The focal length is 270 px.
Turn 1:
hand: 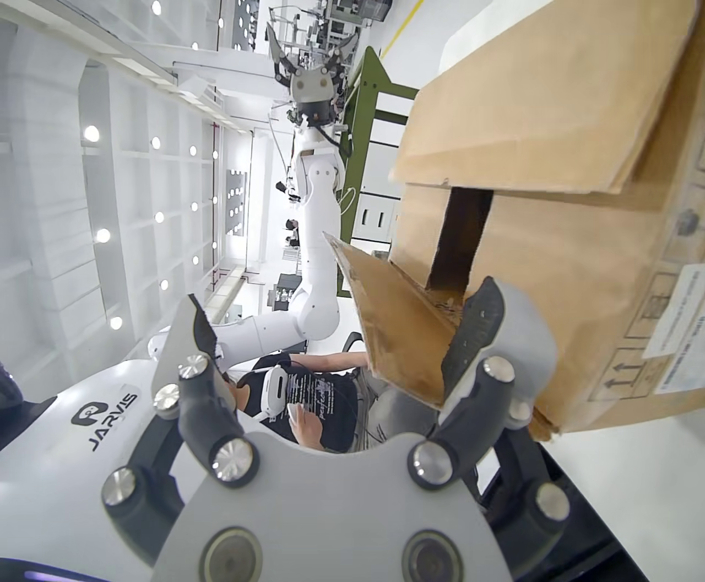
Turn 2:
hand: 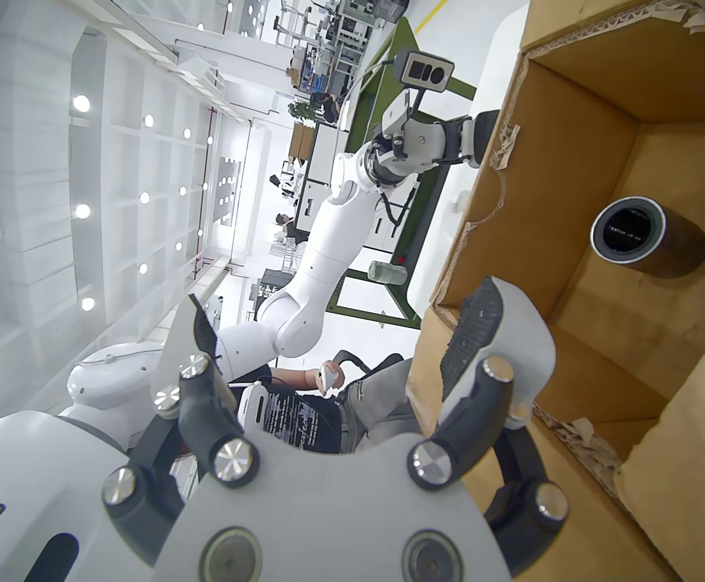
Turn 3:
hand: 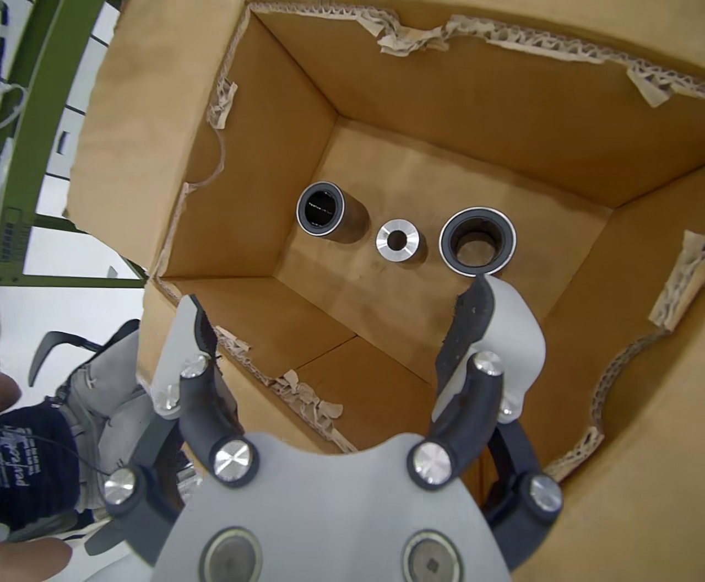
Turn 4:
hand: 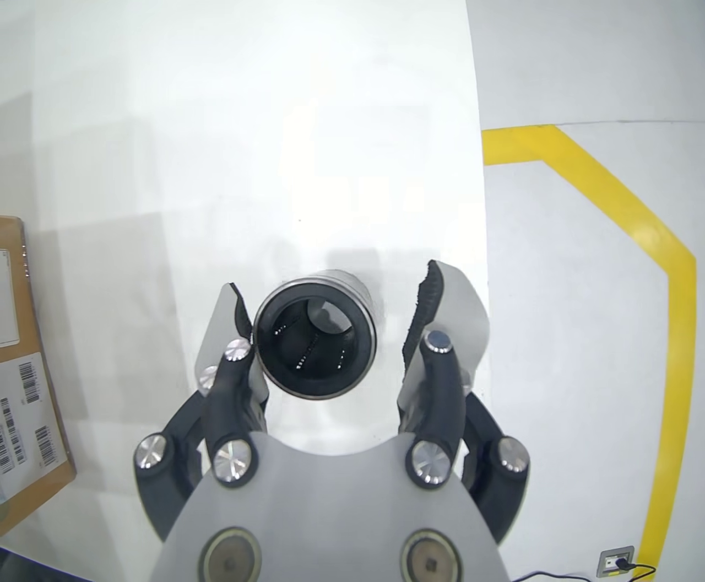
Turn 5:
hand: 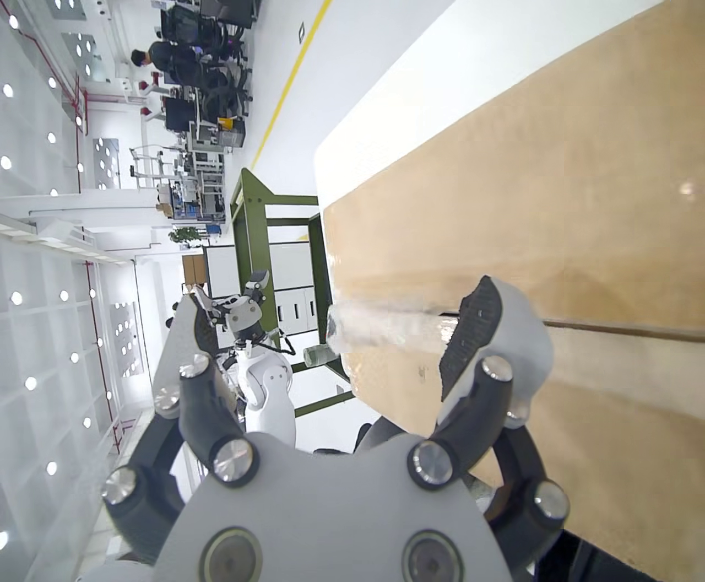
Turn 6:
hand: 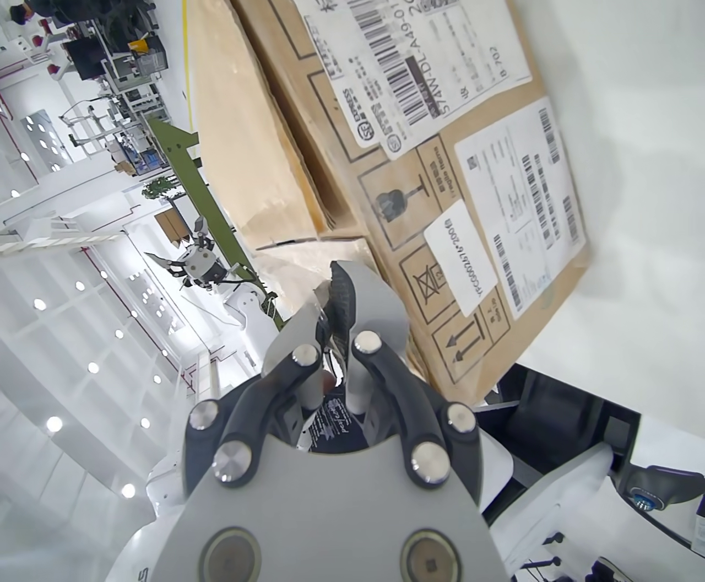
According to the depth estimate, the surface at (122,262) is 569.3 cm from the camera.
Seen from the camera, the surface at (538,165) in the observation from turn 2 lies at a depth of 22.6 cm.
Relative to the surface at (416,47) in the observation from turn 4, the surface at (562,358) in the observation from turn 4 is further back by 55.7 cm.
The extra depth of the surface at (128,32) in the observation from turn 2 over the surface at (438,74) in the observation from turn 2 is 316.1 cm.
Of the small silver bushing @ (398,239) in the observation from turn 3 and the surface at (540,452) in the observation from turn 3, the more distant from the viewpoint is the small silver bushing @ (398,239) in the observation from turn 3.
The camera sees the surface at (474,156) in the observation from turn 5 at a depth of 14.5 cm.
